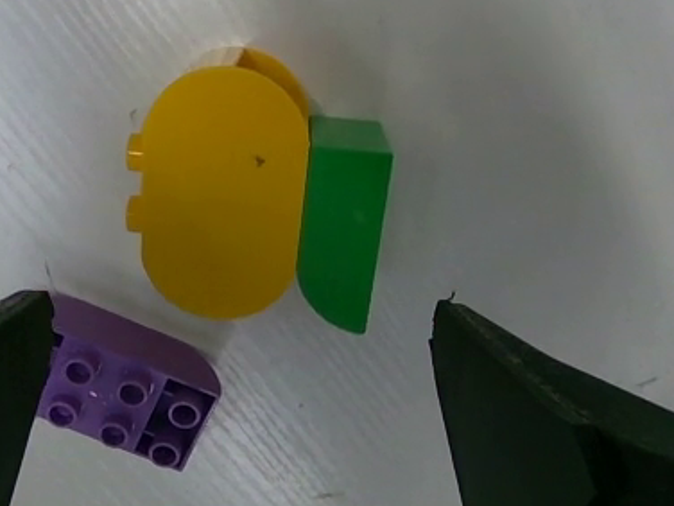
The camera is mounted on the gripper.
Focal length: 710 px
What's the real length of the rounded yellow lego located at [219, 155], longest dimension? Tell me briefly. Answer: around 6.3 cm
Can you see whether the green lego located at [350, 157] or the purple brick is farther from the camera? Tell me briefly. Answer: The more distant is the purple brick.
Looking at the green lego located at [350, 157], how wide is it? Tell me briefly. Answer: Close to 1.8 cm.
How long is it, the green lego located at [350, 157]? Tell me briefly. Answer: About 5.2 cm, I think.
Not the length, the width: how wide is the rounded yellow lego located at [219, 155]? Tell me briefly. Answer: Approximately 3.8 cm.
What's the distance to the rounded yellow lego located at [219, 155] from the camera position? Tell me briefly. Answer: 16.3 cm or so.
